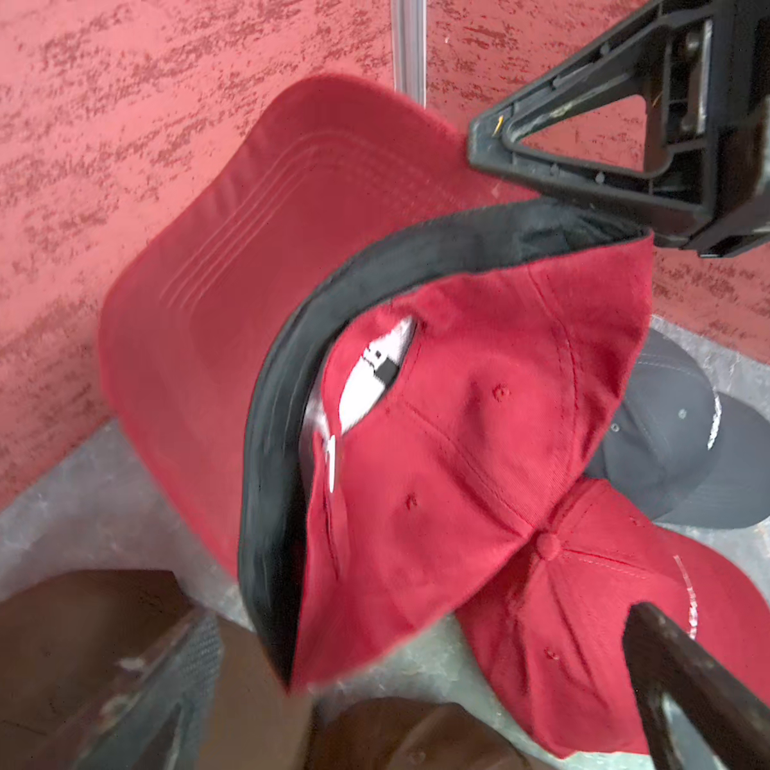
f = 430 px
- The cap at (693, 453) sideways from the fingers: how far? (in centimeters)
- Right 23.1 centimeters.
- Along the gripper's forward direction, how far do the fingertips have left to the cap at (693, 453)? (in centimeters)
- ~24.0 centimeters.
